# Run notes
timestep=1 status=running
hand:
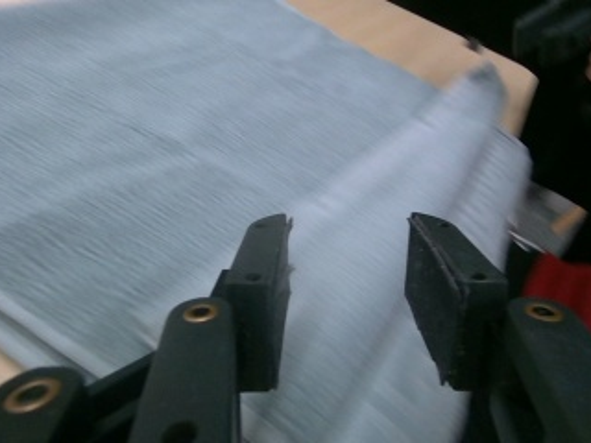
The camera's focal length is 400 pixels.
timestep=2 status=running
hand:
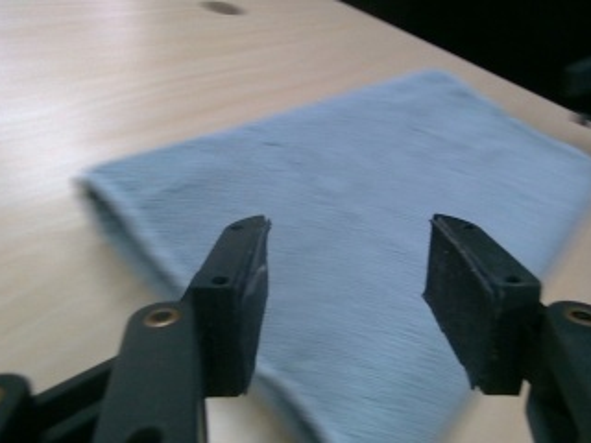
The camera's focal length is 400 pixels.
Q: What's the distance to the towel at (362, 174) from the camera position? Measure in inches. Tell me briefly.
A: 12.1 inches.
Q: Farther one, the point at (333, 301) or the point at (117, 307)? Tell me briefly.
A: That's the point at (333, 301).
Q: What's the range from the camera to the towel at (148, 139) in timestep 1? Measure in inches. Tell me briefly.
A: Around 9.3 inches.
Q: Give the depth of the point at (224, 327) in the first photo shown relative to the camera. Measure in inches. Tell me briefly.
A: Around 2.5 inches.
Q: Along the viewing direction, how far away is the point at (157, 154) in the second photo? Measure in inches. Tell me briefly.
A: Around 10.6 inches.
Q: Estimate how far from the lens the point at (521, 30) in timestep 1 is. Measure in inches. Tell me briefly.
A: 11.4 inches, roughly.
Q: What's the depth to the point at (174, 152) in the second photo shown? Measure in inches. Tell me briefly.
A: The depth is 10.8 inches.
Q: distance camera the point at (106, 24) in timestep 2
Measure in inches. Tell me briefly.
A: Its depth is about 15.8 inches.
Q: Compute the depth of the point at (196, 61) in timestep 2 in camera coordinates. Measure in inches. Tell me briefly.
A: 15.2 inches or so.
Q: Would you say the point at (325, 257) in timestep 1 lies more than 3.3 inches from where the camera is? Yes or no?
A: yes
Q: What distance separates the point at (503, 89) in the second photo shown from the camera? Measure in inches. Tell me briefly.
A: Somewhere near 21.1 inches.
